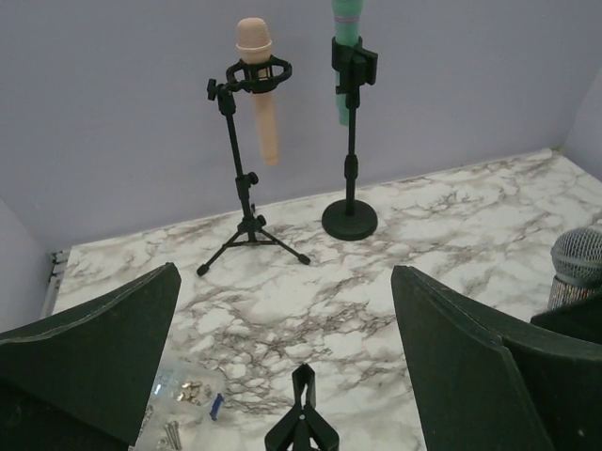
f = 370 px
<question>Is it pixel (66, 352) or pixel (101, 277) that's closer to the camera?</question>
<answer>pixel (66, 352)</answer>
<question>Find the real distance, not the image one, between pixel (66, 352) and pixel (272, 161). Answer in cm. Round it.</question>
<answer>around 60 centimetres</answer>
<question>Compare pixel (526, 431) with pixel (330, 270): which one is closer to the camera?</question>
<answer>pixel (526, 431)</answer>
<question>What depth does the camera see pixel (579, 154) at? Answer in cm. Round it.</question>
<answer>around 86 centimetres</answer>
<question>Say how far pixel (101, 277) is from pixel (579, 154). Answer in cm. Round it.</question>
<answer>around 107 centimetres</answer>
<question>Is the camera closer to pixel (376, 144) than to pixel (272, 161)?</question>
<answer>no</answer>
